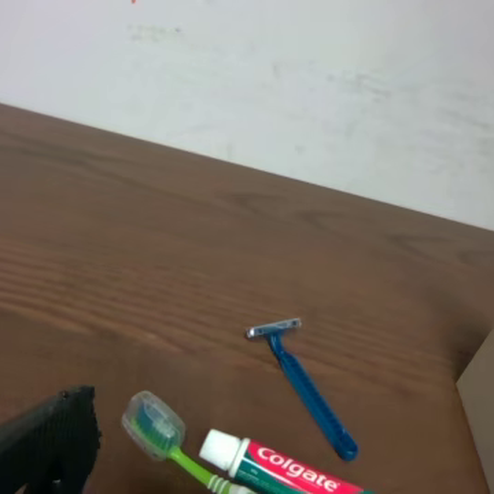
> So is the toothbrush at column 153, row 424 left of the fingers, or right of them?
left
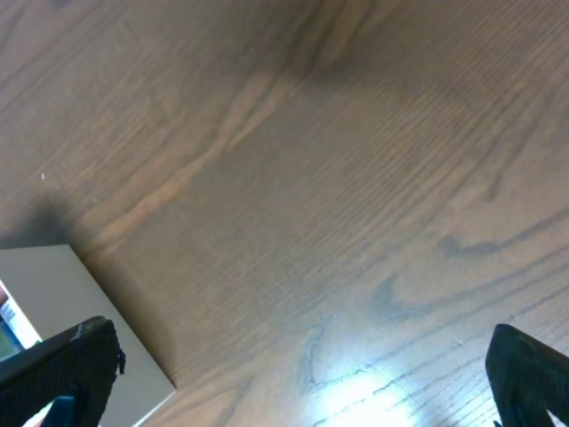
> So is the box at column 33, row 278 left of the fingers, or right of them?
left
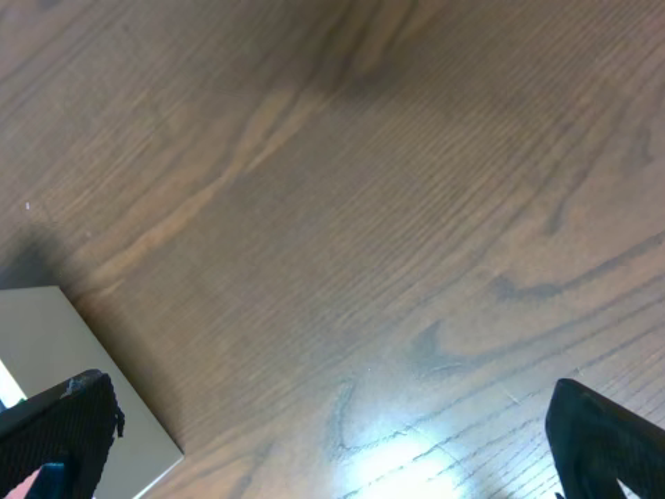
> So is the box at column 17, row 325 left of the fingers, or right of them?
left
